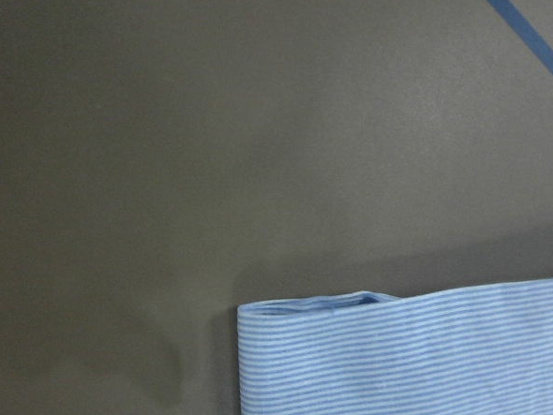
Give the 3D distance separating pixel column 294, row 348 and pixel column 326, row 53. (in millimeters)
124 mm
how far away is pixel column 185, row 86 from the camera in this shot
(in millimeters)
172 mm
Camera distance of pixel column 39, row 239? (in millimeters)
156 mm
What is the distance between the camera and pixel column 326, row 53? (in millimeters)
189 mm
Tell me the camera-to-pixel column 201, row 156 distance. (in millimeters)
173 mm
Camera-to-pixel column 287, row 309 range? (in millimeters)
181 mm
